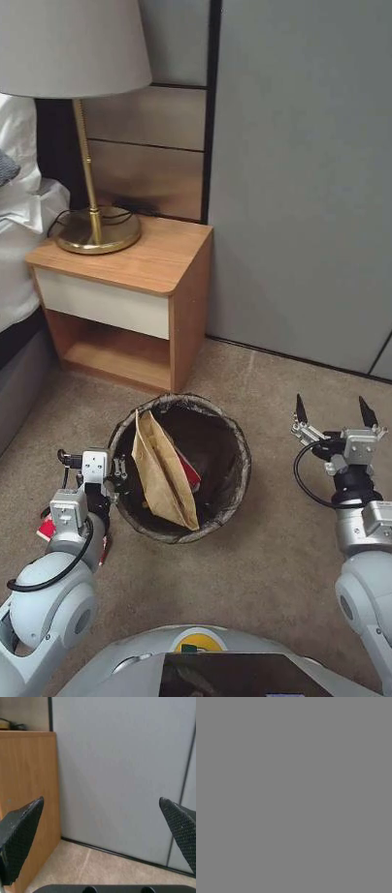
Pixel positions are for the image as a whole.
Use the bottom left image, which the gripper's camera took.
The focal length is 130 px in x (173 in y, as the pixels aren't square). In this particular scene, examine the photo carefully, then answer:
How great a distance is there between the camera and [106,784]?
548 millimetres

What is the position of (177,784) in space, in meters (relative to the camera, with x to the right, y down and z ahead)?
(0.279, -0.028, 0.482)

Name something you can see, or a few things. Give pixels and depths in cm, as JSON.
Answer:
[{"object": "nightstand", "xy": [27, 787], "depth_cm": 41.8}, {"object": "grey wall", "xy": [122, 779], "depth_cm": 52.6}]

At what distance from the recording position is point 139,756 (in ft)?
1.595

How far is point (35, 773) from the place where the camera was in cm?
44.9

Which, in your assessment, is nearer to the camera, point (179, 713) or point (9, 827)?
point (9, 827)

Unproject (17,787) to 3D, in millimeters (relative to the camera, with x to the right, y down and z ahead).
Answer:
(-240, -17, 381)

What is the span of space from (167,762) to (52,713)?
0.458 m

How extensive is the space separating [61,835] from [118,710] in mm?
507

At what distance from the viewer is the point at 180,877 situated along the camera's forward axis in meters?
0.584

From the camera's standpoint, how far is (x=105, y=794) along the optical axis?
0.562m

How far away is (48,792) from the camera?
1.742ft

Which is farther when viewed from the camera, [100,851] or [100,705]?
[100,851]

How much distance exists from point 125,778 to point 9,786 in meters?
0.392

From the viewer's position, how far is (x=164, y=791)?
1.638 ft

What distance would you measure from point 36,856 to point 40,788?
0.658ft

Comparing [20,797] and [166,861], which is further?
[166,861]

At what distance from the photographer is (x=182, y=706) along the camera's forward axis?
41.7 centimetres
